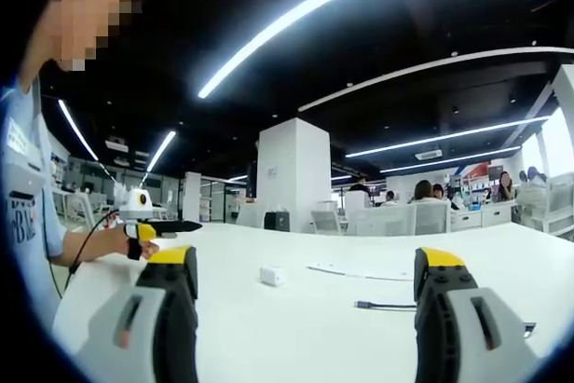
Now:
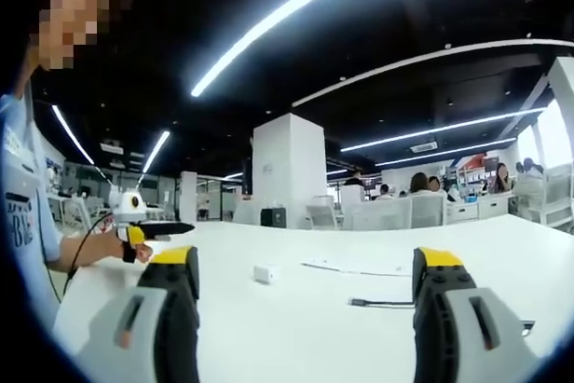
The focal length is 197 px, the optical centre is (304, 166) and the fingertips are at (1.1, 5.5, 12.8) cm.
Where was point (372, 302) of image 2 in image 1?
[377, 305]
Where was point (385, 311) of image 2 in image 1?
[389, 314]
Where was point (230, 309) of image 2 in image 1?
[236, 310]
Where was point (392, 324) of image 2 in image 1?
[396, 326]
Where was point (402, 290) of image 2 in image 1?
[406, 294]
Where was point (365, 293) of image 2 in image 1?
[370, 296]
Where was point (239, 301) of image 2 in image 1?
[245, 302]
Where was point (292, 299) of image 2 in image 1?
[298, 301]
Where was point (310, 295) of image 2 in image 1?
[316, 298]
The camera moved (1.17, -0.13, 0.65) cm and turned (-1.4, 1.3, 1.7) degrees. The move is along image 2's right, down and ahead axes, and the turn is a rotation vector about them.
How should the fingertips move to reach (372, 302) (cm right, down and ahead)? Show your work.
Match in image 1: (377, 305)
Lens distortion: too large to triangulate
Depth by eye ≈ 23.7 cm
Right of the camera ≈ 10.4 cm
Down from the camera ≈ 21.0 cm
Offset = (right, down, depth) − fingertips = (10.4, 21.0, 23.7) − (1.1, 5.5, 12.8) = (9.3, 15.5, 10.9) cm
Would the fingertips close on that exact spot? no
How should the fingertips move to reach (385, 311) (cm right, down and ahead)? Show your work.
Match in image 1: (389, 314)
Lens distortion: too large to triangulate
Depth by eye ≈ 20.3 cm
Right of the camera ≈ 11.3 cm
Down from the camera ≈ 20.3 cm
Offset = (right, down, depth) − fingertips = (11.3, 20.3, 20.3) − (1.1, 5.5, 12.8) = (10.2, 14.8, 7.5) cm
Would the fingertips close on that exact spot? no
